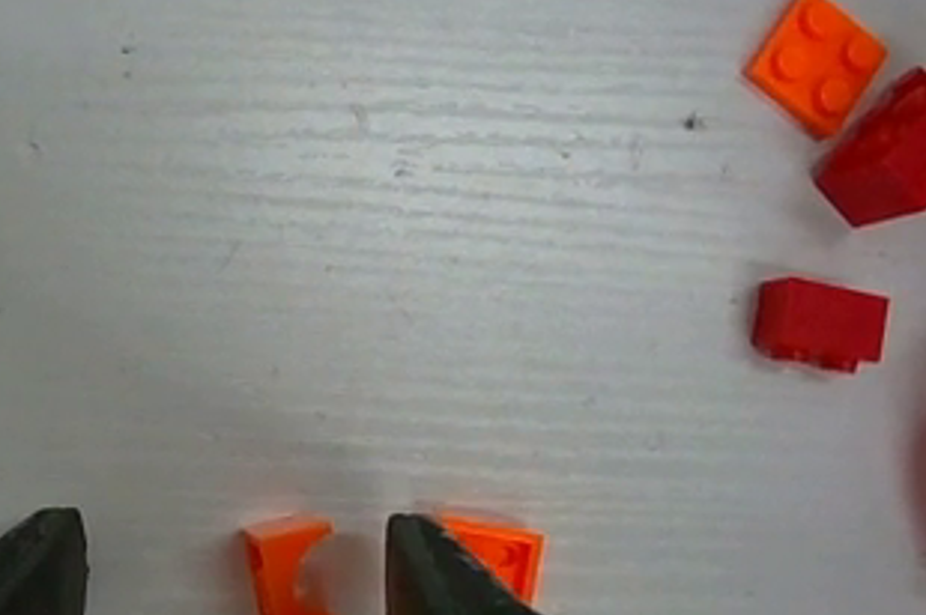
After a quarter turn to the left, which edge would the small orange lego near x=291, y=586 be closer to, the bottom or top?
Answer: bottom
Drag the orange plate near x=816, y=58 horizontally toward the nearest side edge of the frame. Which of its sides is at the back, left or right?
Answer: left
